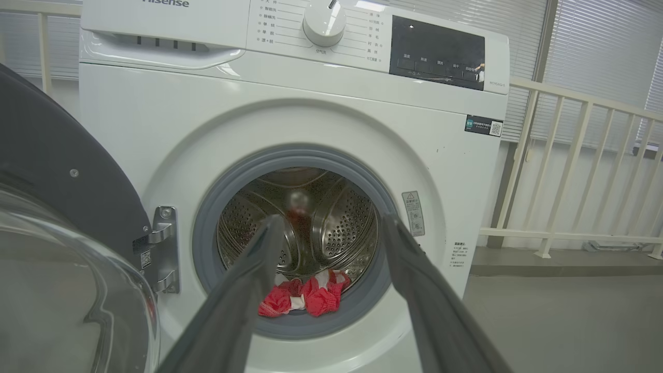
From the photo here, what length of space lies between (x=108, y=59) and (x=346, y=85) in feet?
1.00

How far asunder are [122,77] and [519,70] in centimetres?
176.5

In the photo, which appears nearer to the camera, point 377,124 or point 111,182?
point 111,182

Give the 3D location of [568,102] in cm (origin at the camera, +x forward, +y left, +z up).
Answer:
(134.5, -133.1, 55.8)

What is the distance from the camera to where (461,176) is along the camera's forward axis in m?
0.41

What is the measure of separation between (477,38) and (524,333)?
1.16 metres

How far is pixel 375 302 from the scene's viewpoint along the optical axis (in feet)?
1.50

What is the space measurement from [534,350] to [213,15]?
134.9 centimetres

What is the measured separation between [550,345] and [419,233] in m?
1.00

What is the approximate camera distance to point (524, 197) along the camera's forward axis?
5.174ft

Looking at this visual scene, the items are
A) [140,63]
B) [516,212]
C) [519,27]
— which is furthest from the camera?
[516,212]

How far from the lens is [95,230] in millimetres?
252

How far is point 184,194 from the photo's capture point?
36.7 centimetres

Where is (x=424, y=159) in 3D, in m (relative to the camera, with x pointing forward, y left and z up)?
(0.390, -0.145, 0.066)

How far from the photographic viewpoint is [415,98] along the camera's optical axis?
0.37m

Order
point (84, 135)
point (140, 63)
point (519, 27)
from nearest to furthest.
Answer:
point (84, 135)
point (140, 63)
point (519, 27)

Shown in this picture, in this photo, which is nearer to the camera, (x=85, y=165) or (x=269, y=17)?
(x=85, y=165)

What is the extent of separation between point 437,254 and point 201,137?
42.4cm

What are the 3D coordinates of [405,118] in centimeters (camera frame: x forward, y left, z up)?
(37.1, -11.0, 12.3)

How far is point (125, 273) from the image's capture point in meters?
0.20

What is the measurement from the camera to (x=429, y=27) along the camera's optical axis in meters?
0.35

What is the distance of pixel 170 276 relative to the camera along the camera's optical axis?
38.1cm
